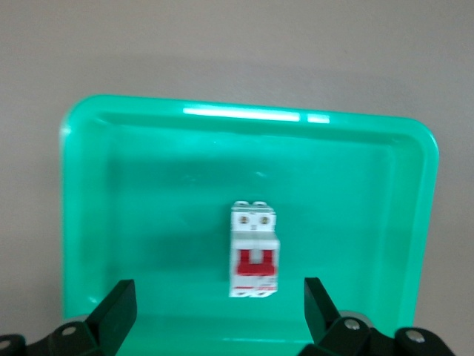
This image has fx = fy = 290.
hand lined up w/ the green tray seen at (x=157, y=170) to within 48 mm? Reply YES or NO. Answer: NO
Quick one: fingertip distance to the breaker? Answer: approx. 67 mm
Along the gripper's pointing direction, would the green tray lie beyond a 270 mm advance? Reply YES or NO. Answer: NO
